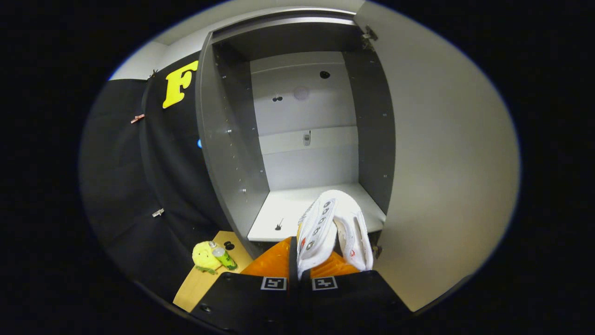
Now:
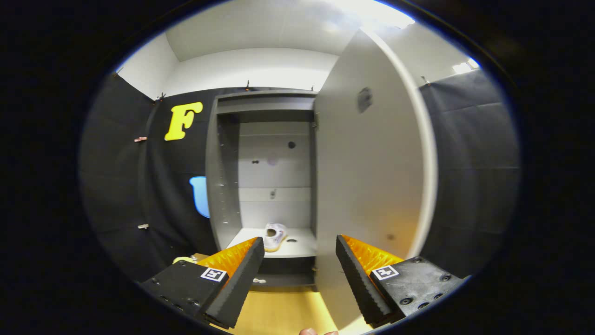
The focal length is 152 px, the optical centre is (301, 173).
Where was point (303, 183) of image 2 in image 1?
[347, 120]
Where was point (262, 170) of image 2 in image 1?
[289, 108]
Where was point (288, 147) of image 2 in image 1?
[321, 77]
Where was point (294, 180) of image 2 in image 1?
[335, 117]
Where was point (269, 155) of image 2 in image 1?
[295, 89]
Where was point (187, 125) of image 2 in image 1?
[185, 85]
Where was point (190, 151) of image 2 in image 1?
[192, 110]
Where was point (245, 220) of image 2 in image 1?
[272, 180]
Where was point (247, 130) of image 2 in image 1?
[260, 65]
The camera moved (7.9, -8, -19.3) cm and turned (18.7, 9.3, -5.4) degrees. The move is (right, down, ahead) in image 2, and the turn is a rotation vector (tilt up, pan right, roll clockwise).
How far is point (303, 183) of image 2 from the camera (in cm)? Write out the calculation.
Same point in image 1: (347, 120)
Lens distortion: too large to triangulate
Depth: about 75.0 cm
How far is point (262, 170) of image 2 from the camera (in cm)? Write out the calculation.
Same point in image 1: (289, 108)
Lens distortion: too large to triangulate
Depth: about 73.5 cm
